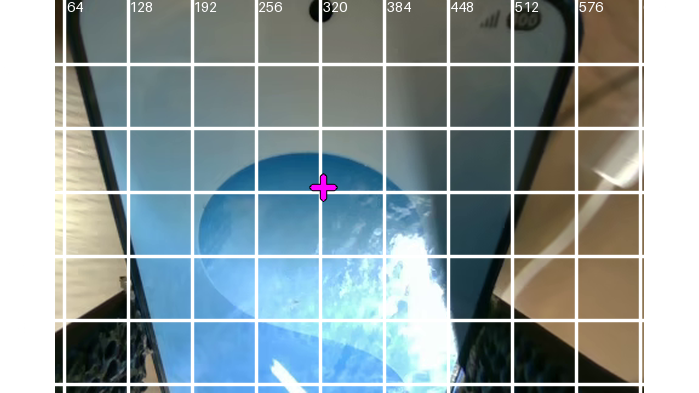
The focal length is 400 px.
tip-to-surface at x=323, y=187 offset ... Right by 0.00 metres, up by 0.04 metres, back by 0.01 metres
